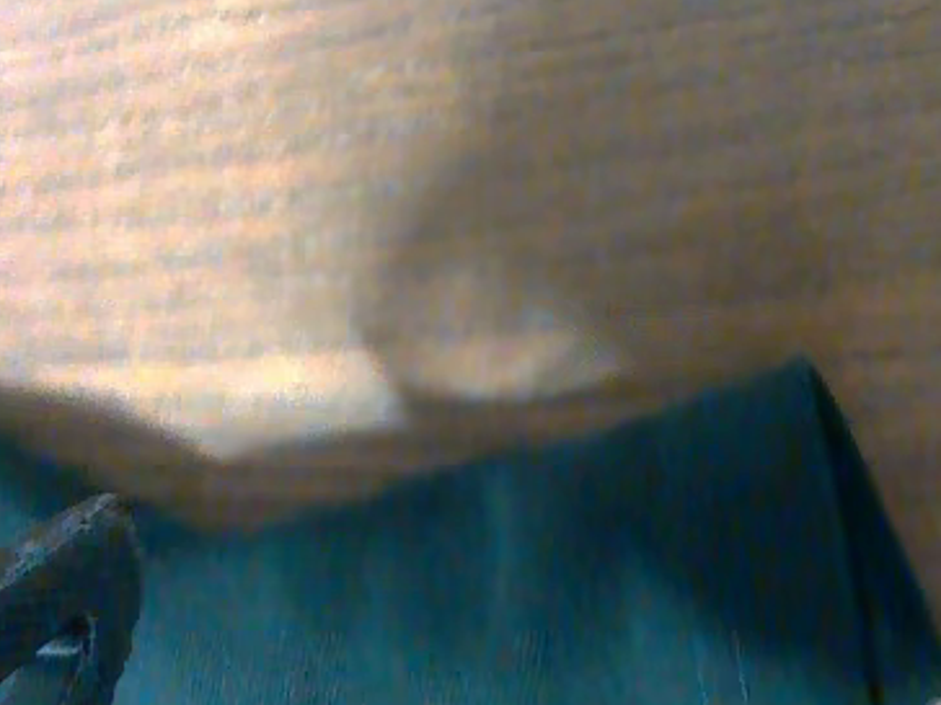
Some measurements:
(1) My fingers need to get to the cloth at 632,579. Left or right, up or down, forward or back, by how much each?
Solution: The move that takes the tool tip to the cloth at 632,579, in its own frame, is 0.011 m right, 0.009 m down and 0.008 m forward.
